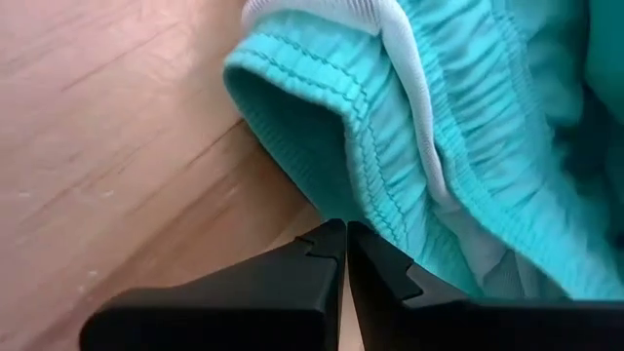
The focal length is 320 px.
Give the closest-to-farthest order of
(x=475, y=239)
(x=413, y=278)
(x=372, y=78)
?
(x=413, y=278)
(x=372, y=78)
(x=475, y=239)

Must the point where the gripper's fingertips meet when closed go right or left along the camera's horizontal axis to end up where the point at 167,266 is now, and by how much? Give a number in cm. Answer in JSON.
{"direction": "left", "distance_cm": 5.0}

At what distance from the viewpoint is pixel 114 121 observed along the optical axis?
73mm

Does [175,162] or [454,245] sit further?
[454,245]

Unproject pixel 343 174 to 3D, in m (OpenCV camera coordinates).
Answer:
(0.010, -0.002, 0.105)

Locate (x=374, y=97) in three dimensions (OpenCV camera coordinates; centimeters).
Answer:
(1.7, -2.4, 9.1)

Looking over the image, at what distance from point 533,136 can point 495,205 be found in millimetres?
38

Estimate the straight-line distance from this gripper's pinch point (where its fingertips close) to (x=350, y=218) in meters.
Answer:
0.006

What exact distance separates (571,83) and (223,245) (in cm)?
16.6

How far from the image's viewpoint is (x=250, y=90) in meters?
0.09

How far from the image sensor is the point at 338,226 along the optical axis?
0.314 feet

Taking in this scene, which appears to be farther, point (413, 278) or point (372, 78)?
point (372, 78)

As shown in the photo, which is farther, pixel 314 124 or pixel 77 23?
pixel 314 124

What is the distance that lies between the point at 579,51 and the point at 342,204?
0.13 metres

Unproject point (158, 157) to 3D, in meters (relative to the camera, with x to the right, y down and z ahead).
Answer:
(-0.040, -0.005, 0.081)

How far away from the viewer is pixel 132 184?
77mm

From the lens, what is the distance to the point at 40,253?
0.221ft

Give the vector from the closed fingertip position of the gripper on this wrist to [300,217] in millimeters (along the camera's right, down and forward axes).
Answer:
(-15, -5, 3)

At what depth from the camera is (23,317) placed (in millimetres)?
67

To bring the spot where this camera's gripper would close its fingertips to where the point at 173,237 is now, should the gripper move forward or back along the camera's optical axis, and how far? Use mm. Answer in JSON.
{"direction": "back", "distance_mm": 24}

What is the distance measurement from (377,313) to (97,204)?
6.9 centimetres

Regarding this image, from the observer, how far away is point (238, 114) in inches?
3.70

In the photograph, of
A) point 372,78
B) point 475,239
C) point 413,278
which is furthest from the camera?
point 475,239

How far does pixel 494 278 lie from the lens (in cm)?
13.3

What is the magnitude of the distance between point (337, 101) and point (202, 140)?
39 mm

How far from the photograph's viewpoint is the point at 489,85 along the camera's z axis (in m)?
0.12
